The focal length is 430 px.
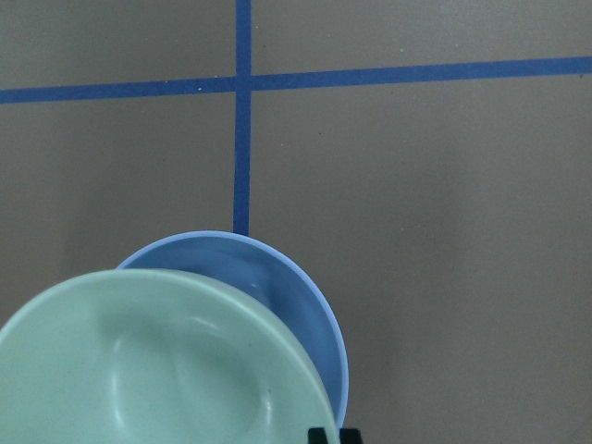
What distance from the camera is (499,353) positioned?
0.792ft

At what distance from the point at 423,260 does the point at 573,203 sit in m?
0.090

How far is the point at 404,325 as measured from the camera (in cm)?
24.9

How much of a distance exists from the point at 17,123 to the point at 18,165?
0.029 m

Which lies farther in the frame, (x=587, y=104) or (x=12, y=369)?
(x=587, y=104)

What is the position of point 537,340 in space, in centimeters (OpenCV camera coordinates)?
(13.6, 6.8, 23.9)

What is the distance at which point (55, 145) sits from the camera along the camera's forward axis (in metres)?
0.287

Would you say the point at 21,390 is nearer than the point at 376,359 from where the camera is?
Yes

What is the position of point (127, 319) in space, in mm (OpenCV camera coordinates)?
(-77, 45, 193)

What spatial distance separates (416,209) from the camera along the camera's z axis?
25.3 centimetres

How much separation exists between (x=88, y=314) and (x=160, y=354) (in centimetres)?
3.7

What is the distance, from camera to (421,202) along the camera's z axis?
0.253 m

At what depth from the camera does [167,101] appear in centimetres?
27.9

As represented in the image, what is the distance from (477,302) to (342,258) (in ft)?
0.265

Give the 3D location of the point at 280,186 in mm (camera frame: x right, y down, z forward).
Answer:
(-10, -21, 265)

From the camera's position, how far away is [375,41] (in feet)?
0.866

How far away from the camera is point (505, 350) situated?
24.1cm

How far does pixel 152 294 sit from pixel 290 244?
0.097 m

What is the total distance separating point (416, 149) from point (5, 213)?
27.4 centimetres

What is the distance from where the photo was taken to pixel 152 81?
0.281 metres

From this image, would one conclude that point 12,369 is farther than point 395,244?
No
